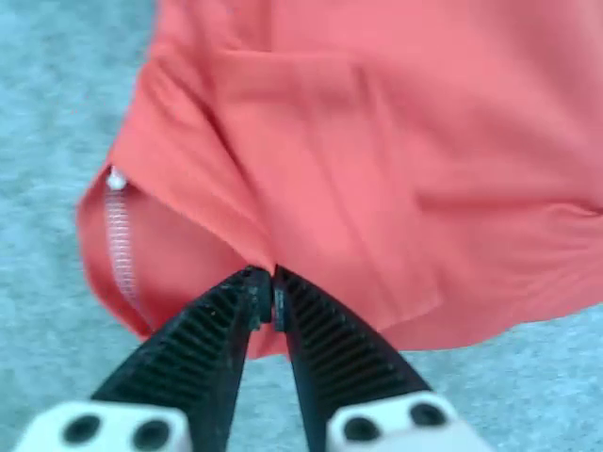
**Question:** Check whether the distance from the camera to point (529, 386) exceeds 10 cm.
**Answer:** Yep

**Question:** What's the depth of point (451, 321) in this frame?
**Answer:** About 18 cm

**Question:** What's the z-distance of point (88, 161) from the camera?
**Answer:** About 15 cm

